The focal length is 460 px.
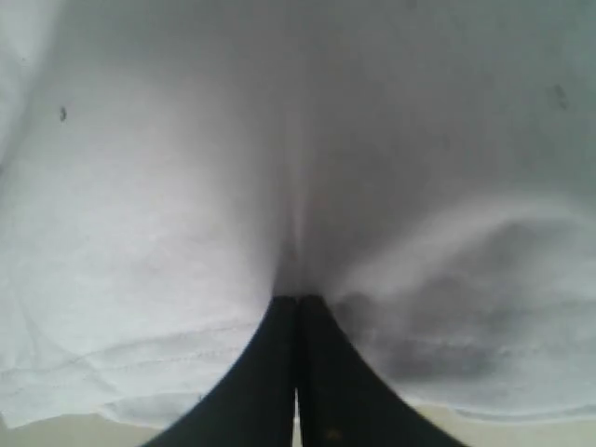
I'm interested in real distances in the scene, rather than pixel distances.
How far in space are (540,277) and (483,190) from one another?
0.081 ft

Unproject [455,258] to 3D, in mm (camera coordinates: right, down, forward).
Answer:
(38, 14, 110)

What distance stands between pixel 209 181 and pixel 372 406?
0.214 ft

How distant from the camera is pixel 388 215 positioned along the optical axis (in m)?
0.109

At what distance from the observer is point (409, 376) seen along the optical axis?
0.123 metres

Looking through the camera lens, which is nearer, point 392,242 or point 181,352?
point 392,242

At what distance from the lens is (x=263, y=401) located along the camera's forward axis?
0.072 meters

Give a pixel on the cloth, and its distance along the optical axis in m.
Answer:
[187, 186], 0.116 m

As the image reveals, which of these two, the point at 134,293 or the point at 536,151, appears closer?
the point at 536,151

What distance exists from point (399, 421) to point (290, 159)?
61 millimetres

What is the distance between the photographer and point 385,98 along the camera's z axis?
4.01 inches

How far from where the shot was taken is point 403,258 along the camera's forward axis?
0.369 ft

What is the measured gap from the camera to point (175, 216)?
0.120 metres

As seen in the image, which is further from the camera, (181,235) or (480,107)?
(181,235)

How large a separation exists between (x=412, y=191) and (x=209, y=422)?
66 mm

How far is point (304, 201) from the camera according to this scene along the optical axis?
0.112 meters

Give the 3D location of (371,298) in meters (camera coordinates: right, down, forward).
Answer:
(0.019, 0.025, 0.119)

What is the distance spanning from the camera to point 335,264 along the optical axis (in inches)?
4.63
